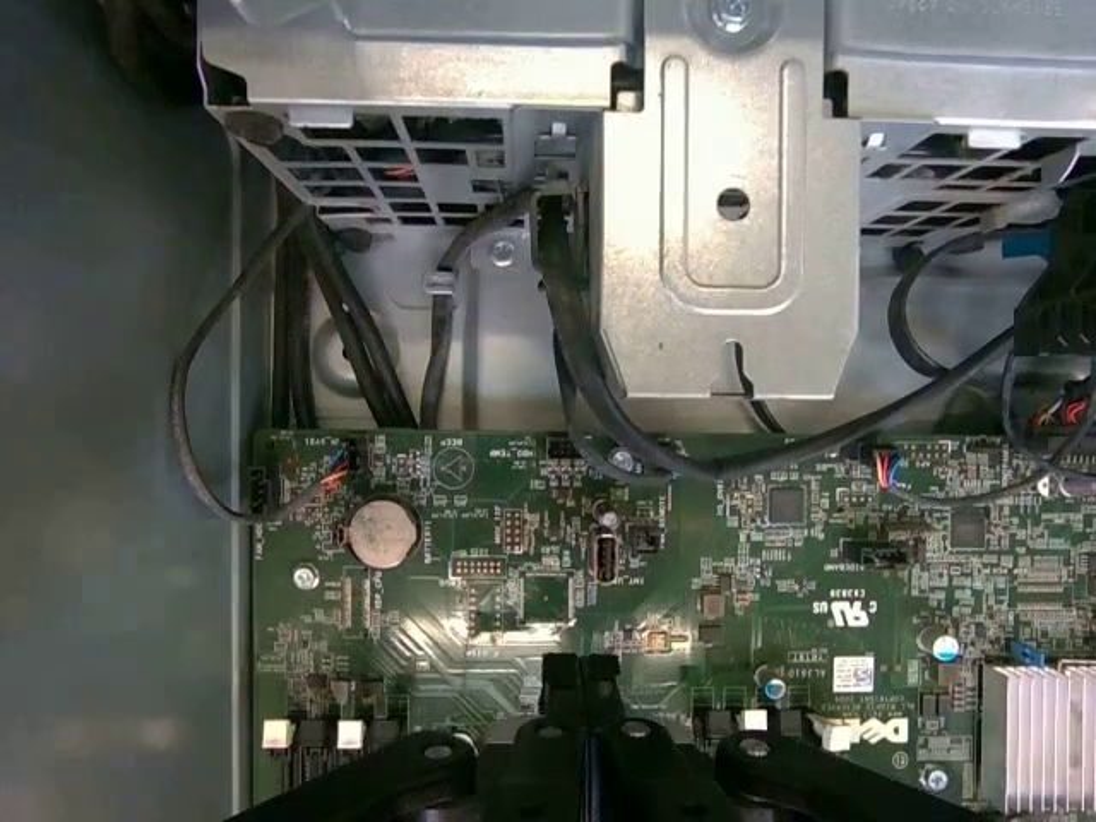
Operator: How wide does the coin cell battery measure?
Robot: 0.022 metres
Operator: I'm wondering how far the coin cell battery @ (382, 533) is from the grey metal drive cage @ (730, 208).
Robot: 0.131 metres
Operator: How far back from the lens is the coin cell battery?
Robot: 0.198 metres
